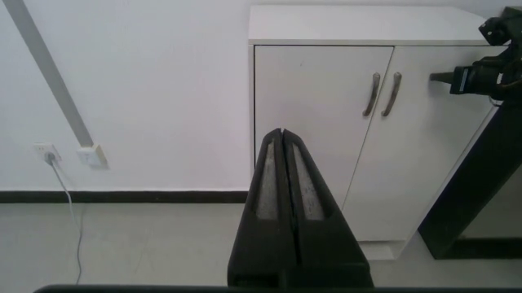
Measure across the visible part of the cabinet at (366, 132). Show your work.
True size ≈ 46.4 cm
Opposite edges: (252, 131), (478, 133)
Size in the image = √((478 - 252)² + (133 - 131)²) = 226 px
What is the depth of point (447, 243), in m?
0.801
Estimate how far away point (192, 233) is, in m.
0.957
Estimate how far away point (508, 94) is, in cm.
36.2
